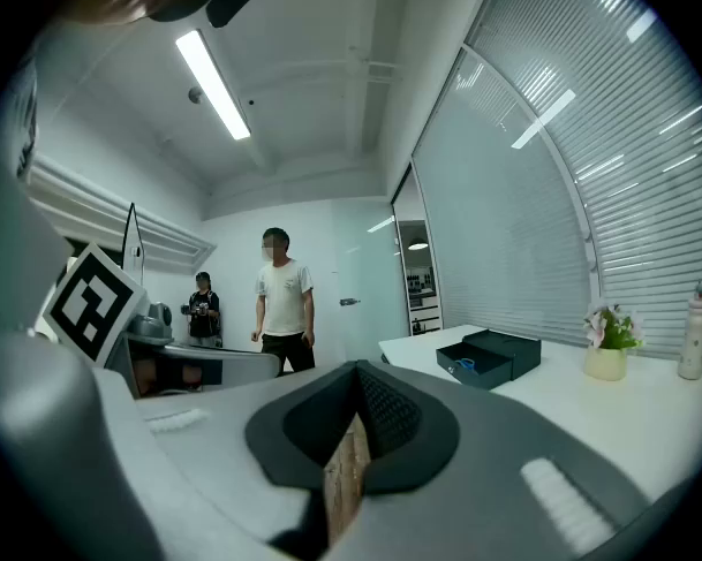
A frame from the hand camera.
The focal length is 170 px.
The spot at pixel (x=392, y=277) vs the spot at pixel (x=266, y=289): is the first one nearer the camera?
no
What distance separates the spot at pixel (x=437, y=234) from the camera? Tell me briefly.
1.35 m, roughly.
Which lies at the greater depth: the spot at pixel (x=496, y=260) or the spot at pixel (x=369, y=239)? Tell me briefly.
The spot at pixel (x=369, y=239), by depth.
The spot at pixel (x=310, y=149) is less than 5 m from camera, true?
yes
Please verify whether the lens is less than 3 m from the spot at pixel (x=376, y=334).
yes
